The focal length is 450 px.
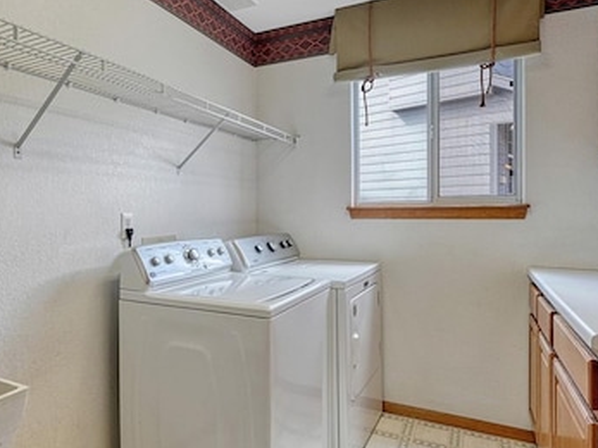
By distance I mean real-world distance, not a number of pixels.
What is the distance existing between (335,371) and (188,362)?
761mm

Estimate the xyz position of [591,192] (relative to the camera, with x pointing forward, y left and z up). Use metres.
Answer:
(2.50, -1.41, 0.16)

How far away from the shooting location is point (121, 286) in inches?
66.9

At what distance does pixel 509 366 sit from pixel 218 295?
70.2 inches

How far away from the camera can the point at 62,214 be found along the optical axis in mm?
1545

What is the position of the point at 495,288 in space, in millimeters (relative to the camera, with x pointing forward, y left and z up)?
(2643, -1024, -344)

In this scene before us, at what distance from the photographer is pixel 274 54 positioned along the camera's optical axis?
3010 mm

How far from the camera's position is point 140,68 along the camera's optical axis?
1924mm

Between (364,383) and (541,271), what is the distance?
1050 mm

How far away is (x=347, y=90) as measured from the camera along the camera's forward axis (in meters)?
2.89

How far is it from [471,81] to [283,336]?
1909 mm

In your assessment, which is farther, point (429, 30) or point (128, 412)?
point (429, 30)

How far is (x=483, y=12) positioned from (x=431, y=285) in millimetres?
1488

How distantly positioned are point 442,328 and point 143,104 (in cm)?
204

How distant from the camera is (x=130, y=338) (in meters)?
1.69

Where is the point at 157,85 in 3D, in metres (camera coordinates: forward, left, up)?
(1.64, 0.55, 0.54)

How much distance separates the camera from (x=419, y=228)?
9.04 feet

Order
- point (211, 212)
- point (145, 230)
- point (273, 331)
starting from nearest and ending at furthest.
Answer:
point (273, 331) → point (145, 230) → point (211, 212)

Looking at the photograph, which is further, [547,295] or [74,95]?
[547,295]

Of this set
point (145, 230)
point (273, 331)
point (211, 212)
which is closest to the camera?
point (273, 331)

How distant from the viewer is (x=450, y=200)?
274cm

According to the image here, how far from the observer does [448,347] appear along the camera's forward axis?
2.73 meters

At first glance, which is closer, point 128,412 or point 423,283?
point 128,412
